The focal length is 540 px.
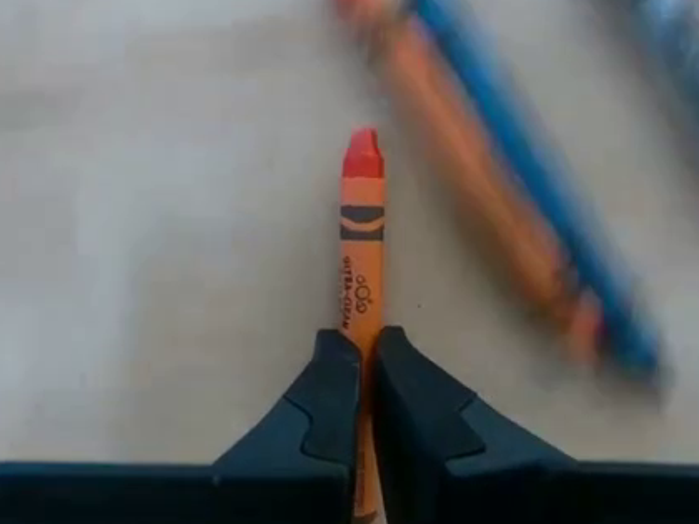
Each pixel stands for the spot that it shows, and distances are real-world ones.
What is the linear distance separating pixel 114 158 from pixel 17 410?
5.8cm

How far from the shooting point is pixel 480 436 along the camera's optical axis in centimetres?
6.5

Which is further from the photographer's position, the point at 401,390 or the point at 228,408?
the point at 228,408

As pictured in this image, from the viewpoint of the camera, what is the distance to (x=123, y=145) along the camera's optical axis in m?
0.10

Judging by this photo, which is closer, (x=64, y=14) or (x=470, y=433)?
(x=470, y=433)

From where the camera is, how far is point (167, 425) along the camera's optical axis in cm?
11.0

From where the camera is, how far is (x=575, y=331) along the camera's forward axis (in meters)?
0.10

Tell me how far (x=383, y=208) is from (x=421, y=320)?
0.078 ft

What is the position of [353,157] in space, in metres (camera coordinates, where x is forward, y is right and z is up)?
(0.100, 0.001, 0.019)

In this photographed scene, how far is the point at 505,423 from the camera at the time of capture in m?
0.07

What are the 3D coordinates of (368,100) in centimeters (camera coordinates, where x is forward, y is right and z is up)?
(10.3, 0.3, 3.1)

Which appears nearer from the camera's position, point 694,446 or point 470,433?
point 470,433

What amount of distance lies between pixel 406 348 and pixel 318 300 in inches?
0.85

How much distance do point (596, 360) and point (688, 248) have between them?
27 mm

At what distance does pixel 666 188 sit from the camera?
105 mm

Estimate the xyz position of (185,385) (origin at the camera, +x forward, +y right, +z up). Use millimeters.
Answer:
(109, -34, -25)

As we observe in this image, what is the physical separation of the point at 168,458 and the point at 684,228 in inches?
4.41

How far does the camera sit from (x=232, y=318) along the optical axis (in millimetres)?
108

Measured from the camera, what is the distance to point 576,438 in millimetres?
109

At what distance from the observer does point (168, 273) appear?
0.11 meters

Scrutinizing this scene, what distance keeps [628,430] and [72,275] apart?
11.6cm
